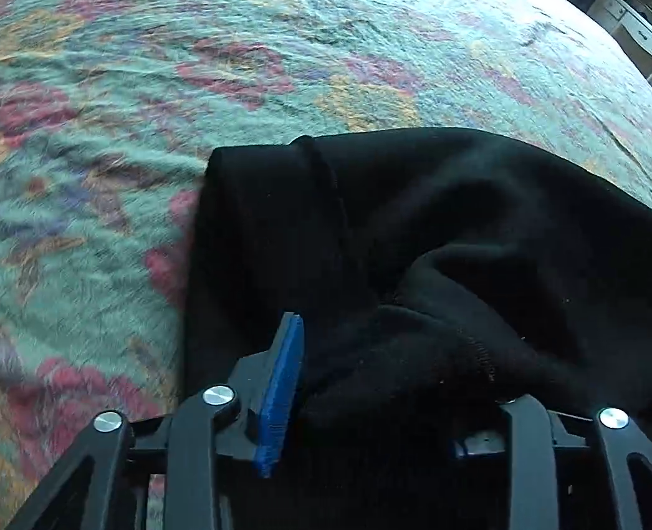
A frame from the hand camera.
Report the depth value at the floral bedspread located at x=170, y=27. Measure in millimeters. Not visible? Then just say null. 211
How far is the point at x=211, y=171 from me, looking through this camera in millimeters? 162
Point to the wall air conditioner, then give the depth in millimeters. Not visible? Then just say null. null
